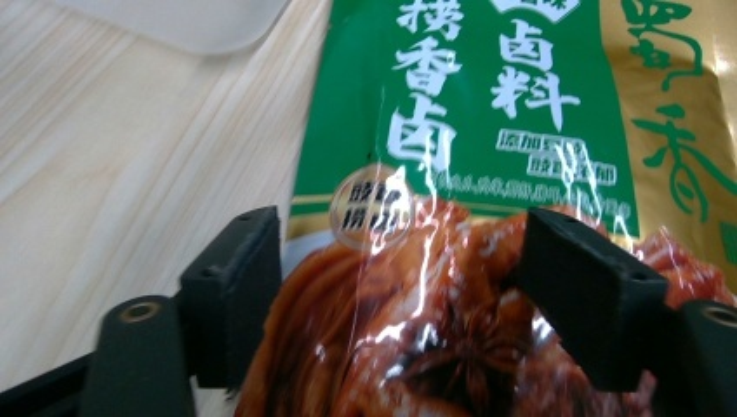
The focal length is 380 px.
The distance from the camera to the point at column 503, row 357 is 0.088 meters.
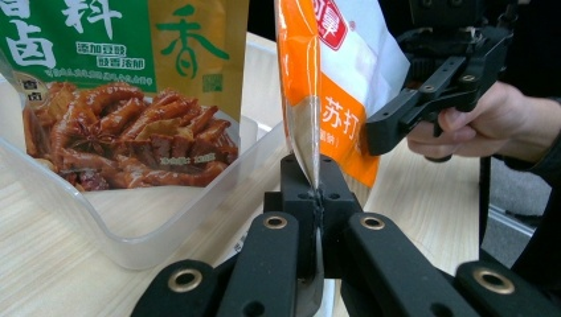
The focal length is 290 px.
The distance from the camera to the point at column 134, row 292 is 0.191 meters.
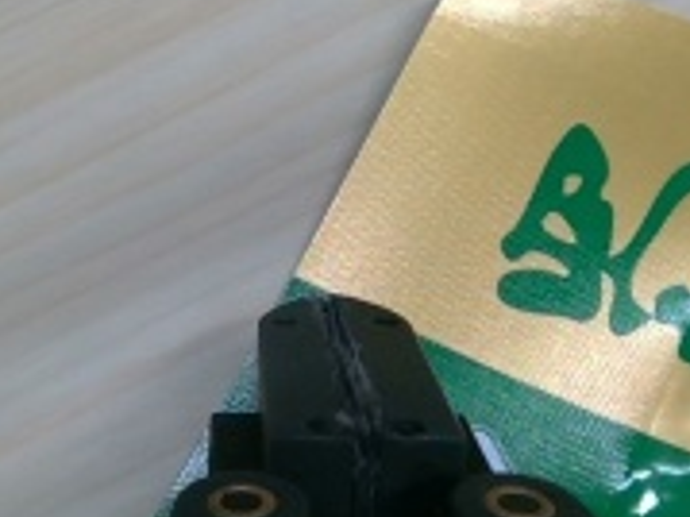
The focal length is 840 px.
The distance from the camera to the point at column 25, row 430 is 0.114 meters.
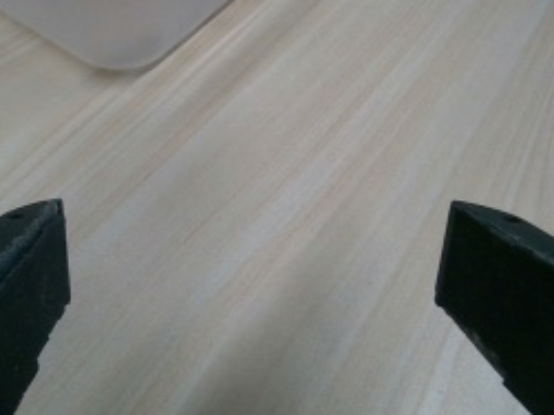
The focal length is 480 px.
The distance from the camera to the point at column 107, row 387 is 0.124 meters.
